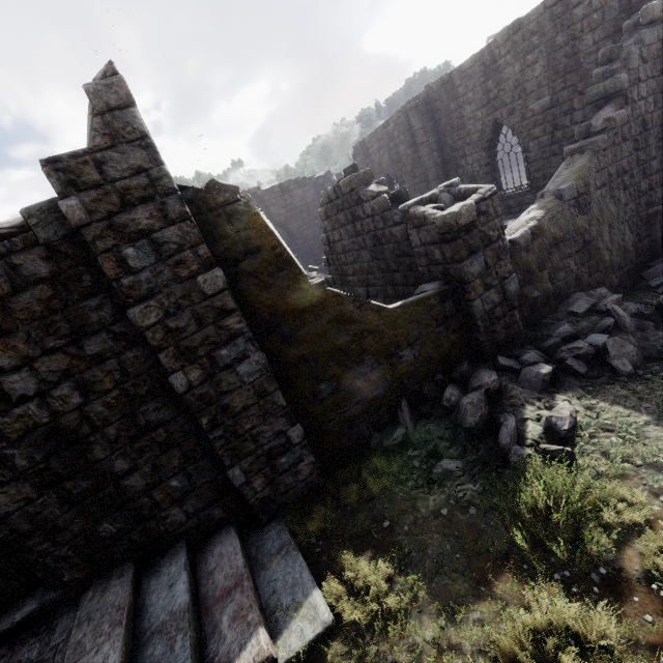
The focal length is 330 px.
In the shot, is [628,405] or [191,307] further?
[628,405]

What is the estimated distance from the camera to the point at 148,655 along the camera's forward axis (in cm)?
392

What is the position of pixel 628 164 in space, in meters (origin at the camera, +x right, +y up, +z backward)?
(8.18, 4.61, -9.14)

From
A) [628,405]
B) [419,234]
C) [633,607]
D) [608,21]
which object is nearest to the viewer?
[633,607]

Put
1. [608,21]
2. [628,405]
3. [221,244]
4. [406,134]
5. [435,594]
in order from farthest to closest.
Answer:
[406,134], [608,21], [628,405], [221,244], [435,594]

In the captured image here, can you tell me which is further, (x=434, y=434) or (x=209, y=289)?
(x=434, y=434)

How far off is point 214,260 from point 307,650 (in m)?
5.16

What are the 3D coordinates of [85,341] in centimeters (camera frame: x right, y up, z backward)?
(-337, -13, -454)

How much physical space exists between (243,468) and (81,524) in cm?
238

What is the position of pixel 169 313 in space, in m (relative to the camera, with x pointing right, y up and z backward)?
(-2.27, 0.25, -4.63)

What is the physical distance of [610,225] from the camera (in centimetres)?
916

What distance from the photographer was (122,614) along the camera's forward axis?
4281 millimetres

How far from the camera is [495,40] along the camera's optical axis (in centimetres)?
1302

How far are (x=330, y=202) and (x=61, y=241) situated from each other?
7.62 m

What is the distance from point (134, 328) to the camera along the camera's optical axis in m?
4.74

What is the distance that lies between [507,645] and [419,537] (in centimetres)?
155

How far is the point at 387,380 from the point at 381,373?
0.27 m

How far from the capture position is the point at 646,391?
5.80m

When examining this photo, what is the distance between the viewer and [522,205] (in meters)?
15.3

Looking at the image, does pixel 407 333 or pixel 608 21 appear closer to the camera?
pixel 407 333

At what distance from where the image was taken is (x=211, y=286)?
4766 mm

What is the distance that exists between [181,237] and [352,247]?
6780 mm

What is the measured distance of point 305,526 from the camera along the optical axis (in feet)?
18.1
